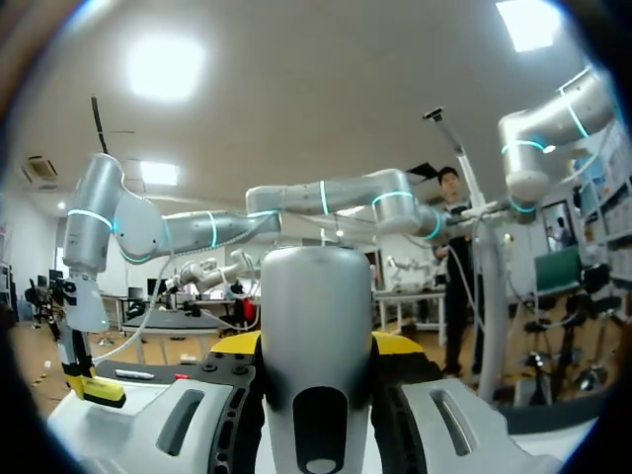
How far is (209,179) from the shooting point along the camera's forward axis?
2821mm

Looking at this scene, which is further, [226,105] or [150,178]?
[150,178]

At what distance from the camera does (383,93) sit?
1553 millimetres

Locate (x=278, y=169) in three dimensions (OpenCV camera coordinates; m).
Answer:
(-0.610, -1.087, 2.858)

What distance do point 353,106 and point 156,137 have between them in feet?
7.388

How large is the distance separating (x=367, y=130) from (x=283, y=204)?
81.14 inches

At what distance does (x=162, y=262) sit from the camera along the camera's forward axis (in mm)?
3730

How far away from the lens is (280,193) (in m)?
0.586

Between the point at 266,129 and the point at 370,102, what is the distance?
116.2 cm

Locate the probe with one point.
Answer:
(314, 296)

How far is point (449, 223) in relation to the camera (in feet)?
2.361

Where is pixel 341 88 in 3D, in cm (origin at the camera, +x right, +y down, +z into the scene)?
(18.4, -142.9, 152.2)

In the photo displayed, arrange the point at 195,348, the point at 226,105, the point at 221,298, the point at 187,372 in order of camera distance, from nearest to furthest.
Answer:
the point at 187,372, the point at 226,105, the point at 195,348, the point at 221,298

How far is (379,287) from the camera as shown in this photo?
19.146 feet

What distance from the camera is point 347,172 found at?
3061 mm

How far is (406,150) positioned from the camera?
8.096 ft

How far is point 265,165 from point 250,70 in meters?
1.559
